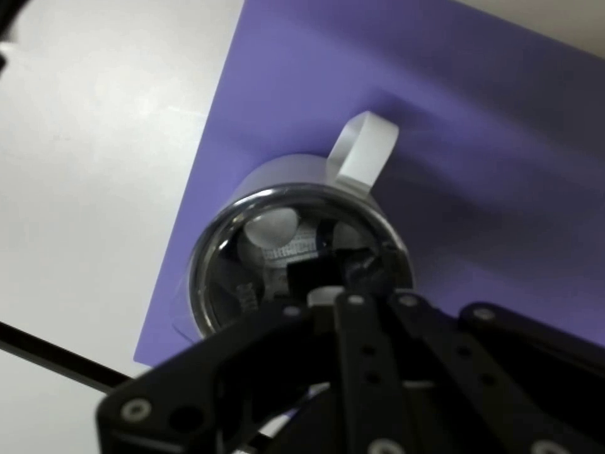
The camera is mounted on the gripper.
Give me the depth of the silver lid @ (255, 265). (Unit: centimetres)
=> 18.1 centimetres.
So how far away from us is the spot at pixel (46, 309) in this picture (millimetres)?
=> 284 millimetres.
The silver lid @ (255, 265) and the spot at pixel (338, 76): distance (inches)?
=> 4.7 inches.
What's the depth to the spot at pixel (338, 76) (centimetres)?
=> 24.4 centimetres.
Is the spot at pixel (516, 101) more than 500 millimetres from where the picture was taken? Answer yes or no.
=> No.
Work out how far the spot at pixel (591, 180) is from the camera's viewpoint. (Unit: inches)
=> 10.2 inches.
